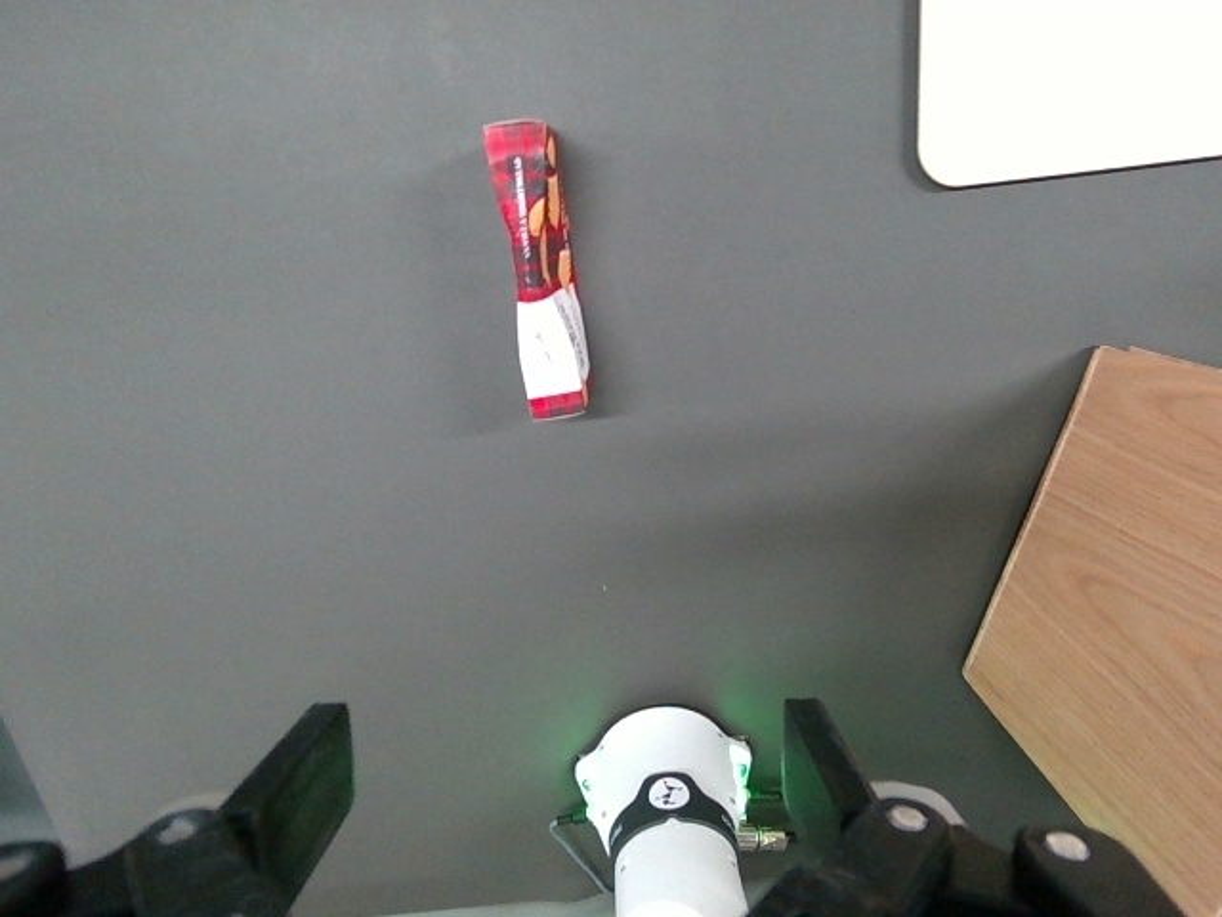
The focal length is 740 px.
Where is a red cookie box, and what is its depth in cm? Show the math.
Pixel: (539, 270)
Endpoints: (517, 121), (562, 418)
Apparent size = sqrt((562 - 517)^2 + (418 - 121)^2) = 300 px
Actual size ≈ 22.3 cm
Distance from the camera = focal length * actual size / apparent size = 740 * 22.3 / 300 = 55.0 cm
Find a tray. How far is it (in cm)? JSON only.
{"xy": [1070, 85], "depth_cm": 58.0}
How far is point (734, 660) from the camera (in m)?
0.753
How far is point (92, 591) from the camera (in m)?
0.707
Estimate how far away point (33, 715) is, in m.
0.751
